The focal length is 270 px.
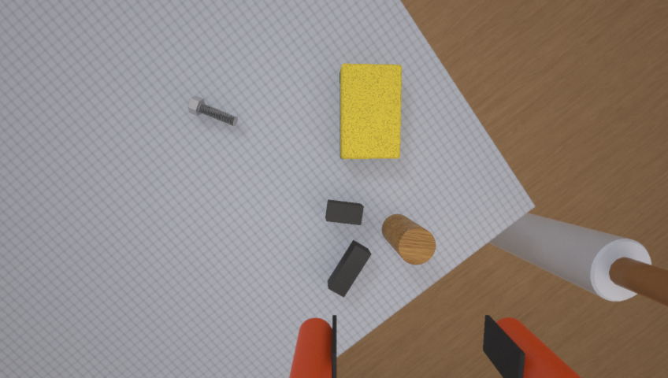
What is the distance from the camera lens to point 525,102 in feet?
4.184

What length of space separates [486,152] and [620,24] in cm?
160.4

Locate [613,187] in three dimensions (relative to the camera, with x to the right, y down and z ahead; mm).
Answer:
(1379, -6, 1354)

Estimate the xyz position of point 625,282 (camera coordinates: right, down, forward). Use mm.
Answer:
(377, 121, 355)

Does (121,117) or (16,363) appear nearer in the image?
(121,117)

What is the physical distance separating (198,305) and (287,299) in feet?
0.379

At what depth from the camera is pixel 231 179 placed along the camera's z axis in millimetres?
344

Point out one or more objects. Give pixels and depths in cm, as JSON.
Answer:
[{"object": "bolt", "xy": [202, 108], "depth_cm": 31.8}, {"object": "cylinder", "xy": [409, 239], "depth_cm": 29.1}, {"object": "block", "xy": [344, 212], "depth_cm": 33.5}, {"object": "sponge", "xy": [370, 111], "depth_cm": 32.2}]

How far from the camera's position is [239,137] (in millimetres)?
339

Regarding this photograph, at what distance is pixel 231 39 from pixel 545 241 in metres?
0.554

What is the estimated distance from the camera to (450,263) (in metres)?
0.378

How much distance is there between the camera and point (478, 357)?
1.405m

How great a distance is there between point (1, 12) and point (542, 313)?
199.2cm

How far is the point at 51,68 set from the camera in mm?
316

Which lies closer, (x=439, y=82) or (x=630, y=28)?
(x=439, y=82)

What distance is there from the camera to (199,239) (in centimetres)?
34.9

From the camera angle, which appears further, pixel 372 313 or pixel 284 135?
pixel 372 313

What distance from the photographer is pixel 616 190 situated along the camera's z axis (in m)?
1.357
